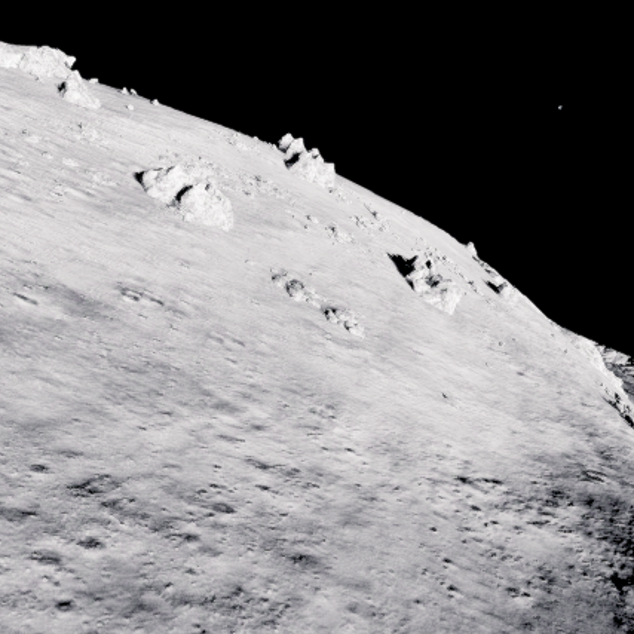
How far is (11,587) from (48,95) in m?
45.4

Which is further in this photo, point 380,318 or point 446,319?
point 446,319

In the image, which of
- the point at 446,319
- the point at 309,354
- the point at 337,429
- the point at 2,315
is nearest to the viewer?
the point at 2,315

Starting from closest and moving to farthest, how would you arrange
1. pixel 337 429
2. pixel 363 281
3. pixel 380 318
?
pixel 337 429 → pixel 380 318 → pixel 363 281

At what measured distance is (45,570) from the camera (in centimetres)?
872

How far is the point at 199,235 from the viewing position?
98.6 ft

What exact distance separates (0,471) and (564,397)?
41273 mm

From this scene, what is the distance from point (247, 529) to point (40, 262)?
13.5m

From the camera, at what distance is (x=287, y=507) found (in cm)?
1412

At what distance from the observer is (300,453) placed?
17004 millimetres

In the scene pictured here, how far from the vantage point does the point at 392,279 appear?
4478 cm

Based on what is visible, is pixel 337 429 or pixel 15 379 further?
pixel 337 429

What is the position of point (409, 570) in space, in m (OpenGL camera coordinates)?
(2.42, -6.84, -14.31)

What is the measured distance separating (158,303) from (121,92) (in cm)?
4398

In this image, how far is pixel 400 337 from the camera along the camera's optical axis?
34.0 meters

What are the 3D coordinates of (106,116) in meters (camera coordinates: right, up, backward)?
(-20.33, 19.40, -42.01)

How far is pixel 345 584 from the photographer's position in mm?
12513

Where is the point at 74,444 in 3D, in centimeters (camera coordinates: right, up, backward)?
(-616, -319, -1185)

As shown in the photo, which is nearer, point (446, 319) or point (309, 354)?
point (309, 354)

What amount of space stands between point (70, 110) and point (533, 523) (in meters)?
44.5

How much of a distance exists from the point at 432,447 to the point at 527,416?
1343 centimetres

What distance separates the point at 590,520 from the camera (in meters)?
23.5

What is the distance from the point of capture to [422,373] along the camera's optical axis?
30.8 metres
